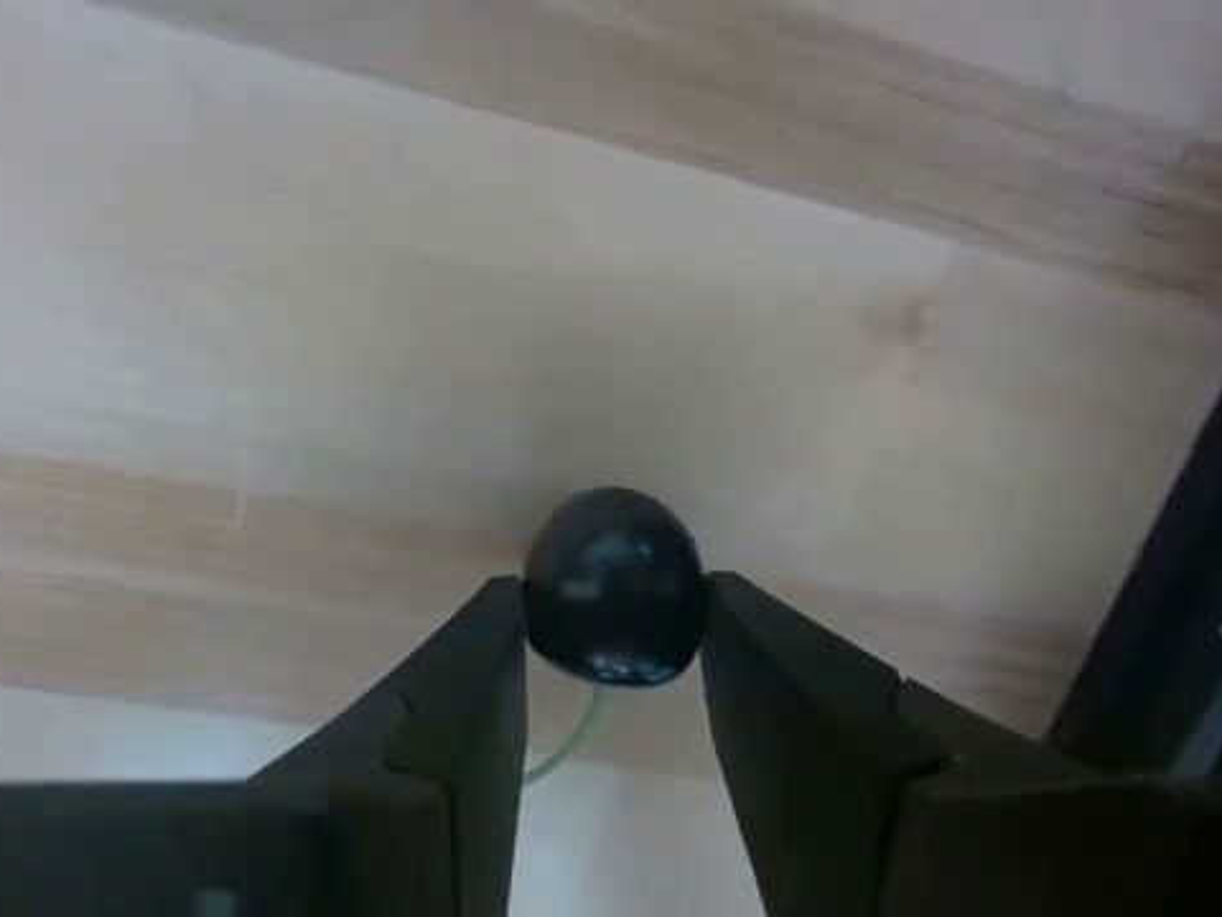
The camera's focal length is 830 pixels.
The dark round cherry is at a depth of 0.100 m.
The dark round cherry has a width of 0.022 m.
